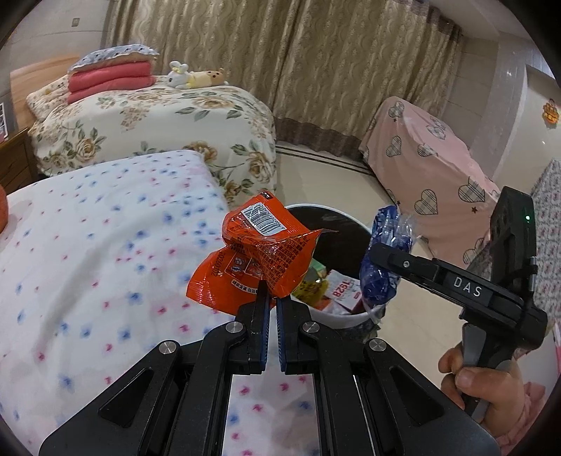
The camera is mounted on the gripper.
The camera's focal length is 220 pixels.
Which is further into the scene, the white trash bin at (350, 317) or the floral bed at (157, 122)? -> the floral bed
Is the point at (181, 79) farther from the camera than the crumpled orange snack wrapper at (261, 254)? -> yep
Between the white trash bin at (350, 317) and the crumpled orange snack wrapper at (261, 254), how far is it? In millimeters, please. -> 161 mm
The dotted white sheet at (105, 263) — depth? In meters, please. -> 0.170 m
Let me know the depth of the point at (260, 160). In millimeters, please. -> 825 mm
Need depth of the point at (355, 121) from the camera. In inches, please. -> 70.4 in
